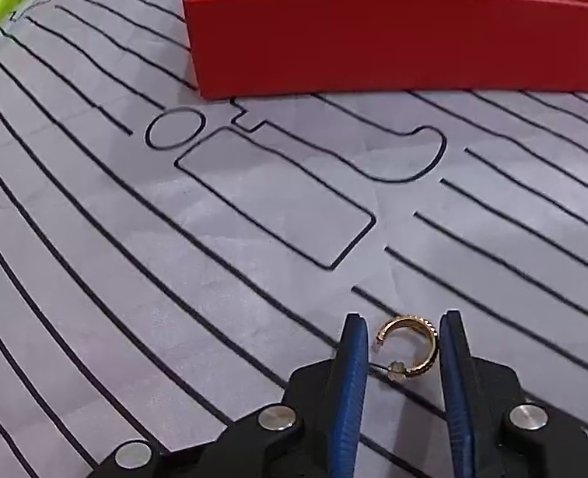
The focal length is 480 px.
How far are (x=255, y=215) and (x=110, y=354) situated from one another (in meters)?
0.068

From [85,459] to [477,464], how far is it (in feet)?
0.353

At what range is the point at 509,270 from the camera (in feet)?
0.477

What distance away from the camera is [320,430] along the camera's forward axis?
8.0 cm

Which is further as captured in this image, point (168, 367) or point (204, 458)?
point (168, 367)

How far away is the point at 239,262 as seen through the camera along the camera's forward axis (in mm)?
154

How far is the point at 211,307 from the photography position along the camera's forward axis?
14.6 centimetres

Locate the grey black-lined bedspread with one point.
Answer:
[106, 289]

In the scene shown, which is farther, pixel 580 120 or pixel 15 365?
pixel 580 120

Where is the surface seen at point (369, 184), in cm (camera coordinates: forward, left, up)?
(16.8, -2.7, 1.9)

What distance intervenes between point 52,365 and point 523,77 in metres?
0.217

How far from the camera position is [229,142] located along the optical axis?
0.184 m

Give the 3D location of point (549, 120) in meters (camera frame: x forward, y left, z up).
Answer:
(0.183, -0.110, 0.052)

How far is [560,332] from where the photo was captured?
0.132m

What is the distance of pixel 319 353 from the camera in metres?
0.136

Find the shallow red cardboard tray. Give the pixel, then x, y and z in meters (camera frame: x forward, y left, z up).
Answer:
(440, 55), at (0.179, -0.058, 0.075)

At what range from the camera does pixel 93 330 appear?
0.142 meters

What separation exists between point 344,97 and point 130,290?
11.7cm

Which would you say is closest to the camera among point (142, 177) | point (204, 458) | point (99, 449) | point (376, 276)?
point (204, 458)
